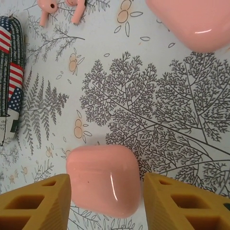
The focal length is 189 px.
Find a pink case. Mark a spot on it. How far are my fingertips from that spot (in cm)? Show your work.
Where the fingertips would meet: pixel (107, 183), depth ≈ 9.4 cm
Pink case: pixel (102, 184), depth ≈ 11.2 cm
Forward = object depth - fingertip depth = 11.2 - 9.4 = 1.8 cm
Right of the fingertips ≈ -0.3 cm
Down from the fingertips ≈ 0.8 cm
Total distance = sqrt(forward^2 + right^2 + down^2) = sqrt(1.8^2 + (-0.3)^2 + 0.8^2) = 2.0 cm
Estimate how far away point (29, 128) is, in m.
0.223
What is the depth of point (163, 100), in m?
0.112
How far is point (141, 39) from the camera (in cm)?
12.3
